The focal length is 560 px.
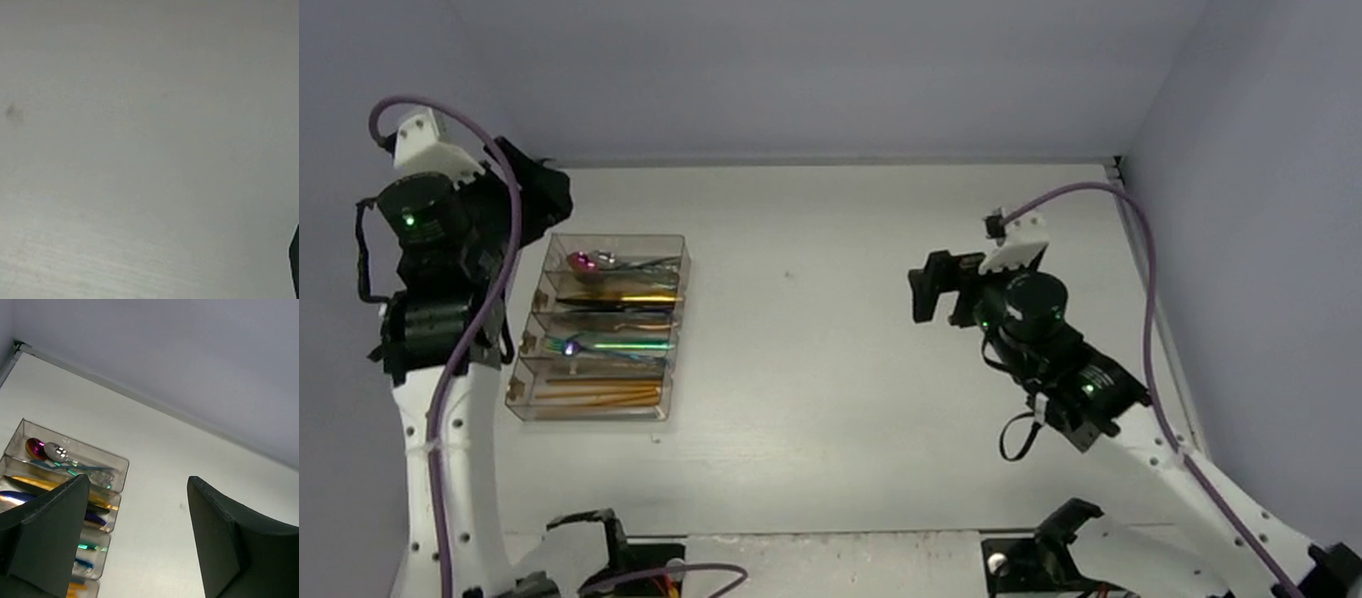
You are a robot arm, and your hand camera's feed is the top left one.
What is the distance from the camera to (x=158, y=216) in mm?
438

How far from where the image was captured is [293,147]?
0.453m

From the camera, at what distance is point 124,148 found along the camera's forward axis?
0.472 meters

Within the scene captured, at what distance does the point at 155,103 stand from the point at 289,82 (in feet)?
0.378

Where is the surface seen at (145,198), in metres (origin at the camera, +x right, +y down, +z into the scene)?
(-0.003, 0.039, 0.447)

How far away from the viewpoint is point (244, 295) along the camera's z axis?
0.401 metres

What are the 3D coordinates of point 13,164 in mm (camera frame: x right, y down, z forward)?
(-117, 13, 479)

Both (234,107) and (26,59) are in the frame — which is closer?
(234,107)

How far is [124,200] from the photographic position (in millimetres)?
449

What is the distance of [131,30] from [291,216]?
23.2 cm

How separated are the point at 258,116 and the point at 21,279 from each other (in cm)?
23.2

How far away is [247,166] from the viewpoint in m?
0.450

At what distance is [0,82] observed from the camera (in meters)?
0.525

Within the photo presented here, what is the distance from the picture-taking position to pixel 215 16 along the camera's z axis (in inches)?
20.88

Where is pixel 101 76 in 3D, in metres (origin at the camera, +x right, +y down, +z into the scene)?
(-0.044, -0.067, 0.513)

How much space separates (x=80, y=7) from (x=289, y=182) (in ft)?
0.889

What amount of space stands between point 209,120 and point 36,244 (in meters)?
0.175

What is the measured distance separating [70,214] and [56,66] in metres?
0.153

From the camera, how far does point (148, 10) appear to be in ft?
1.786
